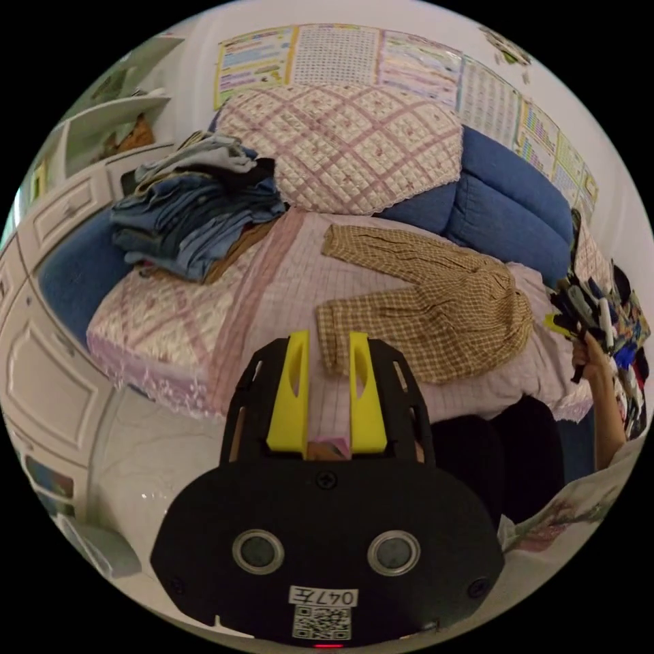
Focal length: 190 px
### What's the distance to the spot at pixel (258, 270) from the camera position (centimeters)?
58.2 cm

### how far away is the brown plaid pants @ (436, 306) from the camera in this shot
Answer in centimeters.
50.2 cm

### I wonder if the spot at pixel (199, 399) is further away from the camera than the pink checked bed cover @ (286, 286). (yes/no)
no

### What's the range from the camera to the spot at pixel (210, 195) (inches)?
17.8 in

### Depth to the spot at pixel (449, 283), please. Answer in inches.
22.6 in

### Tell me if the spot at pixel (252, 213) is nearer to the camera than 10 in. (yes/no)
no

